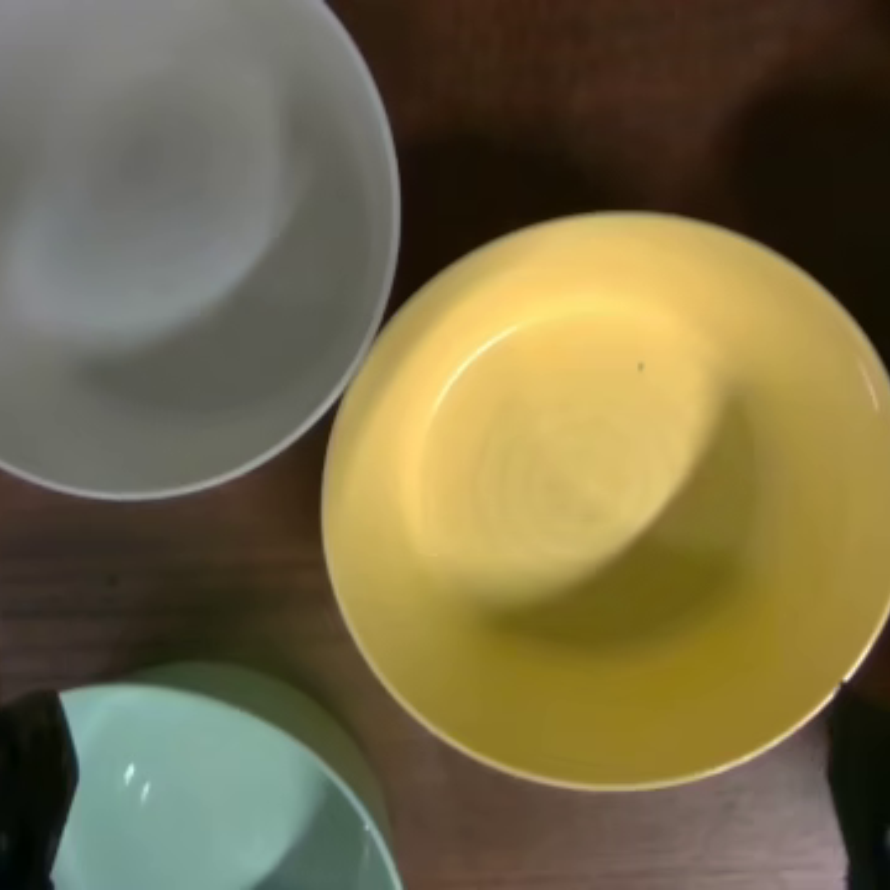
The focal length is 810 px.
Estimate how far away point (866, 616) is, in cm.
16.4
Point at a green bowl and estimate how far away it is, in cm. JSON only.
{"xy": [226, 792], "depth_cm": 22.5}
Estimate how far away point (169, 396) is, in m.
0.21
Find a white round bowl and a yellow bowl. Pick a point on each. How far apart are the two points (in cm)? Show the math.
White round bowl: at (122, 176), depth: about 20.9 cm
Yellow bowl: at (621, 480), depth: about 20.8 cm
Difference in the image plane: about 15.3 cm
Depth difference = 20.9 - 20.8 = 0.1 cm
Straight-line distance = sqrt(difference in the image plane^2 + depth difference^2) = sqrt(15.3^2 + 0.1^2) = 15.3 cm
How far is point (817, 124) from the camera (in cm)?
19.7
